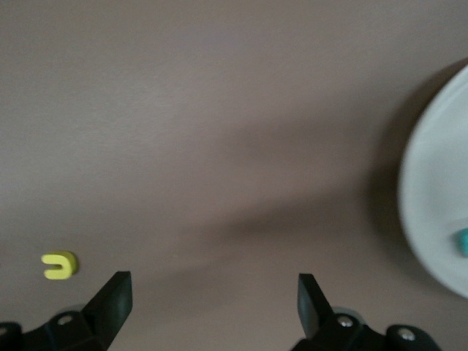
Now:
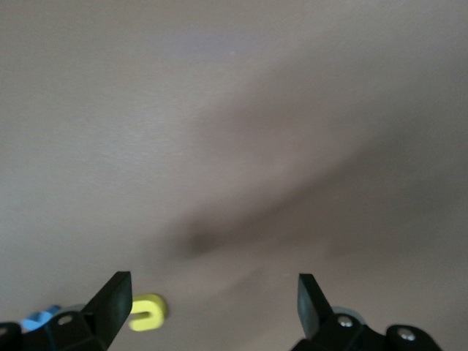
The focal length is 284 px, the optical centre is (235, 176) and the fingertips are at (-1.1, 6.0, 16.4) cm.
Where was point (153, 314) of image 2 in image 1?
[64, 267]
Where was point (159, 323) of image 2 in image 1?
[68, 276]
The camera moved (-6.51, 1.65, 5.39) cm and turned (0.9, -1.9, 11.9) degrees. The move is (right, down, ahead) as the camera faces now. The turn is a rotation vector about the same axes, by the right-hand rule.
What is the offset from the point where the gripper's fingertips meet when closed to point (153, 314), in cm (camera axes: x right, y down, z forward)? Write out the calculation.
Match in image 1: (64, 267)
Lens distortion: small
Corrected for the turn = (64, 267) rotated by (-0.9, 1.9, -11.9) degrees = (98, 302)
Shift in x = 98 − 153 = -55 px
Pixels from centre = 98 − 235 = -137 px
Depth = (focal length × move right − pixels from centre × move ahead) ÷ shift = (284 × (-6.51) − (-137) × 5.39) ÷ (-55) = (-1848.84 − (-738.43)) ÷ (-55) = -1110.41 ÷ (-55) = 20.2 cm
Right of the camera = (x − centre x) × depth ÷ focal length = (153 − 235) × 20.2 ÷ 284 = -5.8 cm
Down from the camera = (y − centre y) × depth ÷ focal length = (314 − 176) × 20.2 ÷ 284 = 9.8 cm
Offset = (right, down, depth) − fingertips = (-5.8, 9.8, 20.2) − (-1.1, 6.0, 16.4) = (-4.7, 3.8, 3.8) cm
Between the fingers? no
